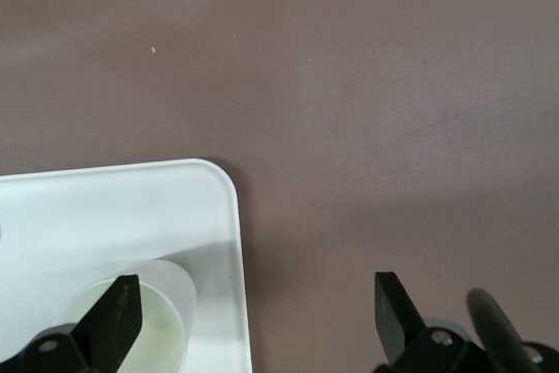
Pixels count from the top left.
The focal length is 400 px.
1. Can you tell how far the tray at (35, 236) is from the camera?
30.6 centimetres.
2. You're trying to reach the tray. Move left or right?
Left.
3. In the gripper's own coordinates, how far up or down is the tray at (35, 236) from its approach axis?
Down 3.6 centimetres.
